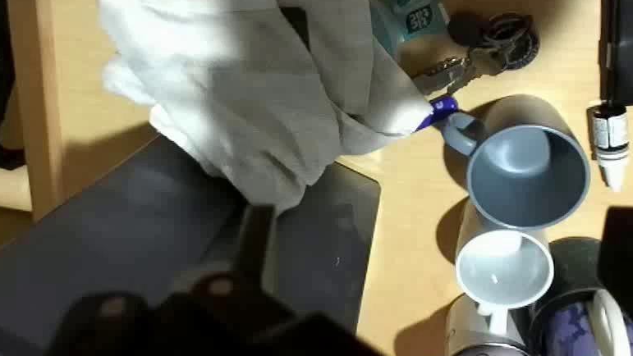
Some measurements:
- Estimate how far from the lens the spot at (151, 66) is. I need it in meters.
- 0.424 m
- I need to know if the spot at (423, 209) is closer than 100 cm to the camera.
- yes
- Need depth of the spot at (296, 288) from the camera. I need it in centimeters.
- 39.2 cm
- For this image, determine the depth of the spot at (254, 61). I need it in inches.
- 17.2 in
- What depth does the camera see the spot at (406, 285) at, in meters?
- 0.620 m
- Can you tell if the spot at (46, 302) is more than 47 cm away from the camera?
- no
